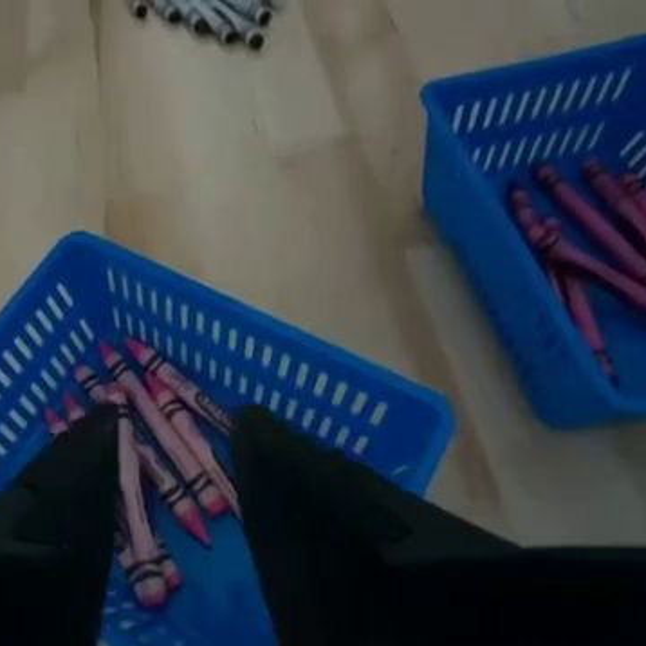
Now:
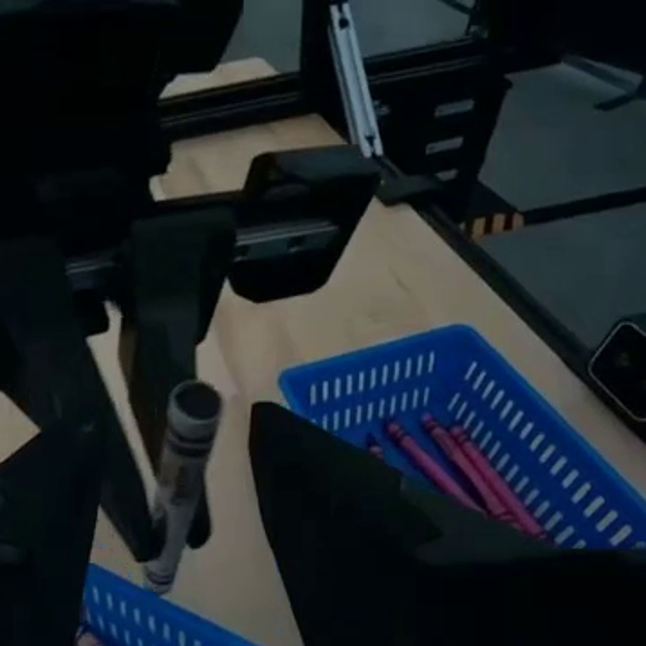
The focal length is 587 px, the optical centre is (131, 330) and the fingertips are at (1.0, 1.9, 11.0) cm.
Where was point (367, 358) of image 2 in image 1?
[538, 72]
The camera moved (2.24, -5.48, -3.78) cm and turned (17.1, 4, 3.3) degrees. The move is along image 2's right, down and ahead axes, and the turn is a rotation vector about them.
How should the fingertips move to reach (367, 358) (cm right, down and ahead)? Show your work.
In image 1: (538, 72)
Lens distortion: small
Corrected for the turn = (538, 72) rotated by (-17.1, -4, -3.3) degrees = (442, 249)
Disparity in y = 249 - 358 = -109 px
Pixels from centre = 249 - 330 = -81 px
Depth = (focal length * move down - pixels from centre * move ahead) / disparity = (587 * (-5.48) - (-81) * (-3.78)) / (-109) = (-3216.76 - 306.18) / (-109) = -3522.94 / (-109) = 32.3 cm
Right of the camera = (x - centre x) * depth / focal length = (367 - 131) * 32.3 / 587 = 13.0 cm
Down from the camera = (y - centre y) * depth / focal length = (358 - 330) * 32.3 / 587 = 1.5 cm
Offset = (right, down, depth) - fingertips = (13.0, 1.5, 32.3) - (1.0, 1.9, 11.0) = (12.0, -0.4, 21.3) cm
If I closed now, would that point be between the fingertips? no
